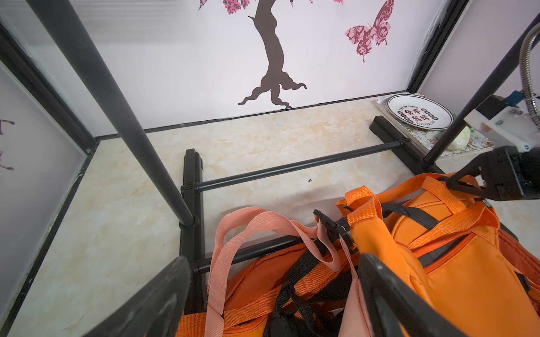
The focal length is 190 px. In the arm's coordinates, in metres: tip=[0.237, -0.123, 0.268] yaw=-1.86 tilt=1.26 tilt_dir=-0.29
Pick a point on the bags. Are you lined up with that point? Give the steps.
Bags: pixel (438, 263)
Spot straight below the gripper: (271, 327)
Gap right in the picture ≈ 0.254 m
Gap up in the picture ≈ 0.069 m
Picture right, in the arm's axes = (cos(yaw), sin(yaw)) = (cos(-1.86), sin(-1.86)) = (-0.285, -0.958)
Picture up, in the arm's axes = (-sin(yaw), cos(yaw)) = (0.958, -0.285)
Move = gap right × picture right + gap up × picture up = 0.254 × (-0.285, -0.958) + 0.069 × (0.958, -0.285) = (-0.006, -0.263) m
Target = tip + move = (0.237, -0.123) + (-0.006, -0.263) = (0.231, -0.386) m
Length of the move = √((-0.006)² + (-0.263)²) = 0.263 m
Lined up (within 0.02 m)? 0.263 ≥ 0.02, so no
